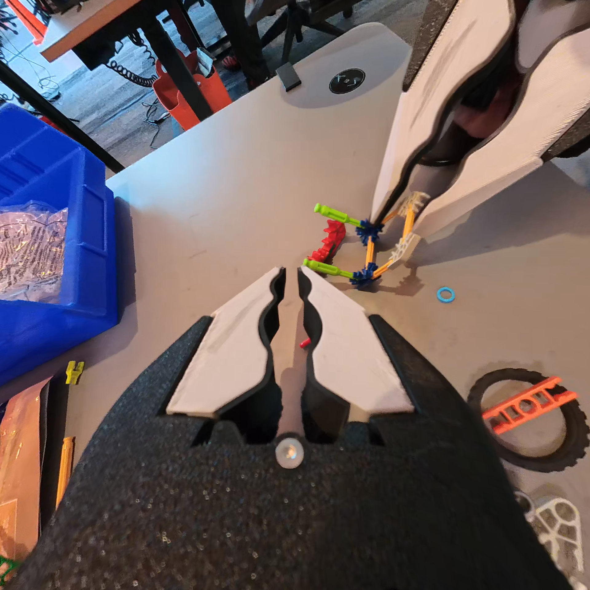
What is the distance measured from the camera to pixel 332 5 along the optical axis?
0.210 metres

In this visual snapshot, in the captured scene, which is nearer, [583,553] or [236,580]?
[236,580]

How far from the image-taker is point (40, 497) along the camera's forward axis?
19.2cm

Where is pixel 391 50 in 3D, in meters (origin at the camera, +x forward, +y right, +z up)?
(0.243, 0.094, 0.240)

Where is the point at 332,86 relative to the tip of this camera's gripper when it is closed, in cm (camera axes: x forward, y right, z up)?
(10.0, 3.8, 19.7)

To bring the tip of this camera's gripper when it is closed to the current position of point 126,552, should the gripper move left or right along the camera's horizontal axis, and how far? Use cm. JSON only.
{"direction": "left", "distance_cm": 2.7}

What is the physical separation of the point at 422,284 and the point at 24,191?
415 millimetres

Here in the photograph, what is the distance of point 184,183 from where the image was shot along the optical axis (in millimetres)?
274

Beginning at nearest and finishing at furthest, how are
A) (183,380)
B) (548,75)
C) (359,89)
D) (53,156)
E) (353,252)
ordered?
(183,380), (548,75), (353,252), (359,89), (53,156)

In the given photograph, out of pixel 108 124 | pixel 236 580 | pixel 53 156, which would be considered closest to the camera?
pixel 236 580

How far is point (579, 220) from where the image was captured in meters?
0.144

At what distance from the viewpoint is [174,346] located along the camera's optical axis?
0.083 metres

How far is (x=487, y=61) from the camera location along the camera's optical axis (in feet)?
0.335

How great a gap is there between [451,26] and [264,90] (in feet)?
0.795

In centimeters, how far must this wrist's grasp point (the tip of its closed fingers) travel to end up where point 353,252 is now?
5.5

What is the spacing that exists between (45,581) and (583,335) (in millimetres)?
207

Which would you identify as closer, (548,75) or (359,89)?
(548,75)

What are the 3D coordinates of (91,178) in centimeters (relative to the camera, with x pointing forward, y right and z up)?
(25.6, -21.0, 12.0)

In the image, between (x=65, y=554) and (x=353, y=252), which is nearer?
(x=65, y=554)

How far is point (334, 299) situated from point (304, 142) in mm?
199

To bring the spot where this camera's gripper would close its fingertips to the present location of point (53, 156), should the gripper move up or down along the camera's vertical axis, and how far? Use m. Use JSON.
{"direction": "up", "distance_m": 0.131}

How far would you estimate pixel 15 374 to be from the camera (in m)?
0.241

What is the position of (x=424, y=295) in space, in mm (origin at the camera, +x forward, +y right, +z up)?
(157, 82, 0)

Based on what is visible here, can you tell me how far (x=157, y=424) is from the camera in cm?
6.0

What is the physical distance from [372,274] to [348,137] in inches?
5.81

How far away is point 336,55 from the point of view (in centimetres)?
26.7

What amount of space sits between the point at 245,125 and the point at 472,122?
224mm
